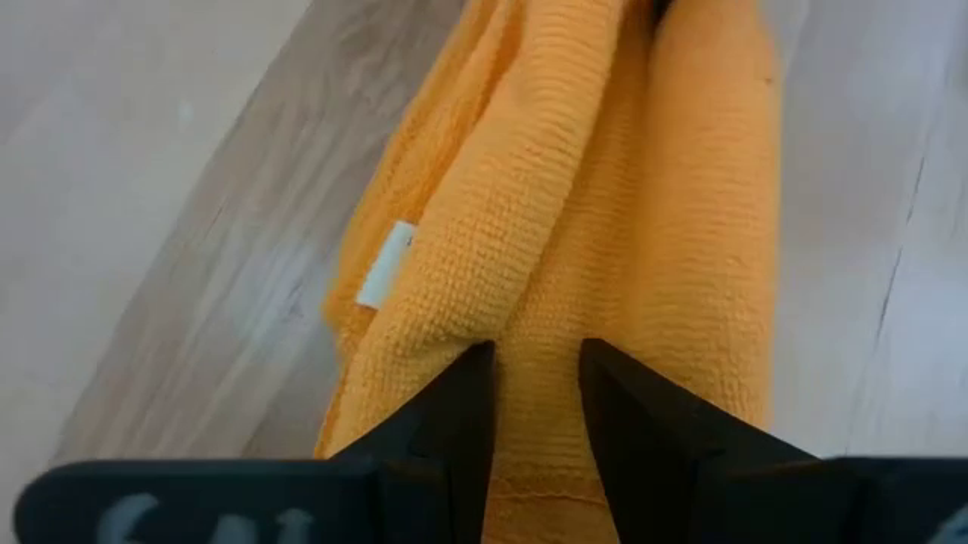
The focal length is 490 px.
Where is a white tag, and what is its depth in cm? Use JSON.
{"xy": [381, 277], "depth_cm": 10.0}
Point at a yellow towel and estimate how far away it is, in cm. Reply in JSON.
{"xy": [637, 269], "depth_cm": 10.5}
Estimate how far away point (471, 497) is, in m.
0.073
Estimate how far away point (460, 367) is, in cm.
9.0
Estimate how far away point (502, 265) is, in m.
0.094
